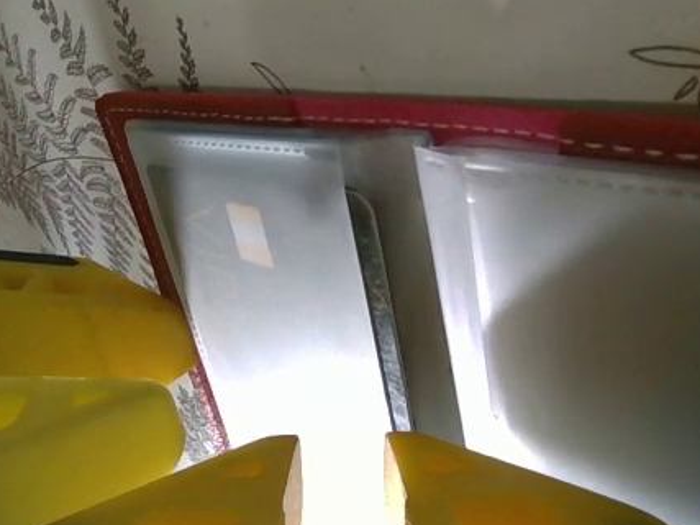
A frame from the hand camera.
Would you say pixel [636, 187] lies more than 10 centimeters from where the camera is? No.
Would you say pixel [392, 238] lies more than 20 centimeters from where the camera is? No.
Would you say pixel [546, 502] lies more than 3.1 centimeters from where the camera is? Yes.
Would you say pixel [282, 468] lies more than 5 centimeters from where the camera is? Yes.
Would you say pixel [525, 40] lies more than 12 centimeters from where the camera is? No.
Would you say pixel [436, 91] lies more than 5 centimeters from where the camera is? Yes.
